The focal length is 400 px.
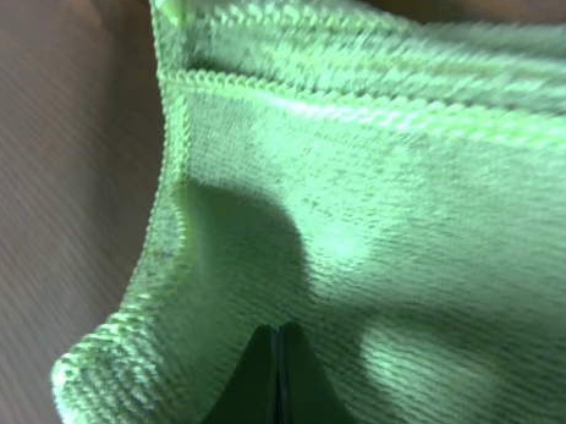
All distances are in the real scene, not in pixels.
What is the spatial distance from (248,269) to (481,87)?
78 millimetres

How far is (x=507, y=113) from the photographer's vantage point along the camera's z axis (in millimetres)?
93

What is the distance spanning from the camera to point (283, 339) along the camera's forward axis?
8.5 centimetres

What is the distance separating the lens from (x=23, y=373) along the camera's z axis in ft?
0.574

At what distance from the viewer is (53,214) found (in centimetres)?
17.2

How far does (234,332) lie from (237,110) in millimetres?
67

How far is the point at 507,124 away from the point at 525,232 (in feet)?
0.084

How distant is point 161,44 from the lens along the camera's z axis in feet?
0.431

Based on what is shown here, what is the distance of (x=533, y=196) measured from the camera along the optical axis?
9.2 centimetres

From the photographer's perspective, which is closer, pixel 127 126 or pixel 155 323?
pixel 155 323

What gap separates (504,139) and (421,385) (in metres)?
0.063

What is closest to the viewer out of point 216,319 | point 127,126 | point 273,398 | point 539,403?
point 273,398

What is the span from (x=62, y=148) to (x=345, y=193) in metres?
0.132

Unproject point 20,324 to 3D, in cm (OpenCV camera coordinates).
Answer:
(-12.1, 5.2, 17.8)

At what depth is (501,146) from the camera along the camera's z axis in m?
0.094

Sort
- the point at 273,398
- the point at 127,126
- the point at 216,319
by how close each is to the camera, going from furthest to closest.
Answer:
the point at 127,126 > the point at 216,319 > the point at 273,398

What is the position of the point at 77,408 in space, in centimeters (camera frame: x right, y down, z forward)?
(-5.2, 4.9, 9.8)

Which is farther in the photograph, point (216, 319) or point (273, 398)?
point (216, 319)

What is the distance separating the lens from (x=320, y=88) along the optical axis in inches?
4.42

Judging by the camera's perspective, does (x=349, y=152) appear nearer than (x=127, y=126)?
Yes

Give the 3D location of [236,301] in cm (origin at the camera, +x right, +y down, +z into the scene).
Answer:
(-1.4, 2.6, 11.6)

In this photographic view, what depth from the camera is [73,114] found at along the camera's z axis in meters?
0.170
